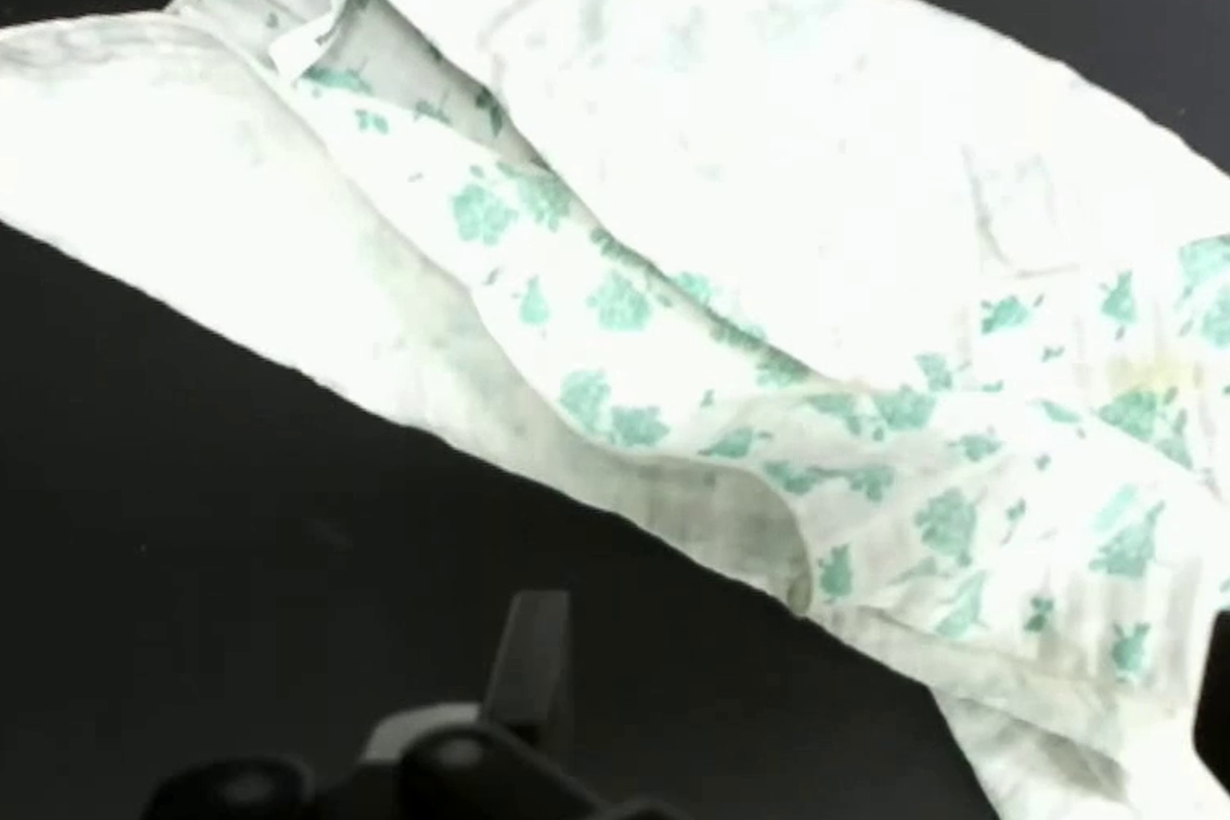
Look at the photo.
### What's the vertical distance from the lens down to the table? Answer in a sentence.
The camera is 10.8 inches above the table.

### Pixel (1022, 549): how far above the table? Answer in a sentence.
Measured up from the table, pixel (1022, 549) is at 1.1 inches.

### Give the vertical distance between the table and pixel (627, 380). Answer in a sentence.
Pixel (627, 380) is 0.6 inches above the table.

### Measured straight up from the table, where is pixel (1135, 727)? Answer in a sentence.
Pixel (1135, 727) is 1.1 inches above the table.

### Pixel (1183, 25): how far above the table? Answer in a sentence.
Relative to the table, the height of pixel (1183, 25) is 0.0 inches.

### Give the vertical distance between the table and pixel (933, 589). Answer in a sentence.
Pixel (933, 589) is 1.4 inches above the table.

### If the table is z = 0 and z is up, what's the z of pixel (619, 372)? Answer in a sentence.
Pixel (619, 372) is 0.6 inches above the table.

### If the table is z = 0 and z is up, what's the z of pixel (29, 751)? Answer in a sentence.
Relative to the table, the height of pixel (29, 751) is 0.0 inches.

